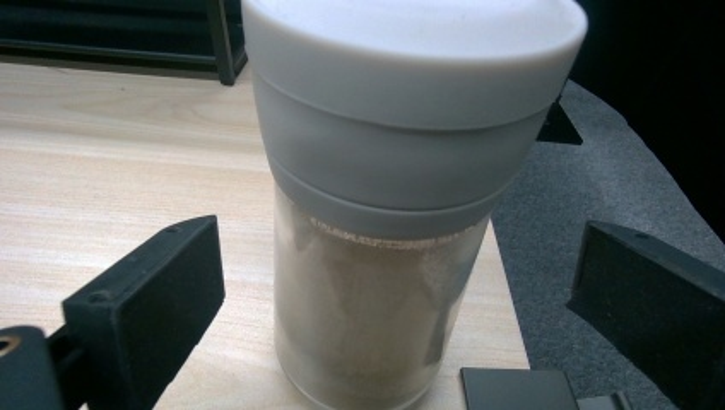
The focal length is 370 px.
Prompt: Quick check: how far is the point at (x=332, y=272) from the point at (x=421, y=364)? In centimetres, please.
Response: ~4.9 cm

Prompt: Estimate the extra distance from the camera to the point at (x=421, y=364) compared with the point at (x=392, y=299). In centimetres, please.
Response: ~2.6 cm

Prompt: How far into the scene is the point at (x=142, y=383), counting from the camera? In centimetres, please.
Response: ~6.0 cm

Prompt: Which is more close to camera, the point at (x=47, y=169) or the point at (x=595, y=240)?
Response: The point at (x=595, y=240)

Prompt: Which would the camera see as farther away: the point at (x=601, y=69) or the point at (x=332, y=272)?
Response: The point at (x=601, y=69)

